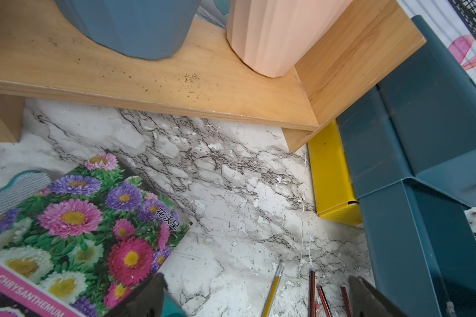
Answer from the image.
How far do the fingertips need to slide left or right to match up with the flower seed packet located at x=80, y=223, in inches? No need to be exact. 6in left
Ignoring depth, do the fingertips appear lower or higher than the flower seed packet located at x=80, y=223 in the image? lower
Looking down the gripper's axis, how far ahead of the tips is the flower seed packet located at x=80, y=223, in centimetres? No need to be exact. 6cm
